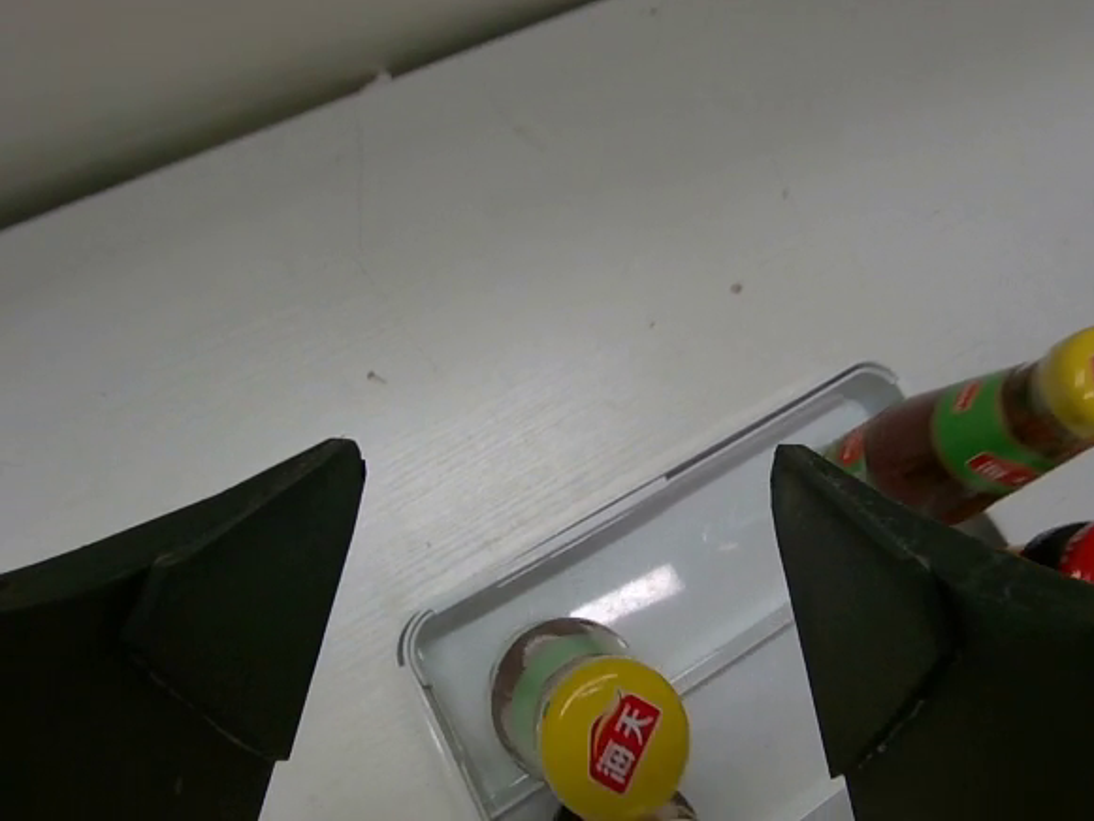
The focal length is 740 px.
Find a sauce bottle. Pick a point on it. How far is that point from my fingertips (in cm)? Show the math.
Where the fingertips would meet: at (561, 459), depth ≈ 14.9 cm
Sauce bottle: at (968, 443), depth ≈ 24.7 cm
Forward = object depth - fingertip depth = 24.7 - 14.9 = 9.8 cm
Right of the fingertips ≈ 13.3 cm
Down from the fingertips ≈ 0.6 cm
Straight-line distance = √(forward² + right² + down²) = √(9.8² + 13.3² + 0.6²) = 16.5 cm
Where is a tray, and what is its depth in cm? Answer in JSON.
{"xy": [675, 565], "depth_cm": 36.0}
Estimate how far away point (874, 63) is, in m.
0.491
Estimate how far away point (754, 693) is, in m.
0.344
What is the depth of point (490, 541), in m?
0.362
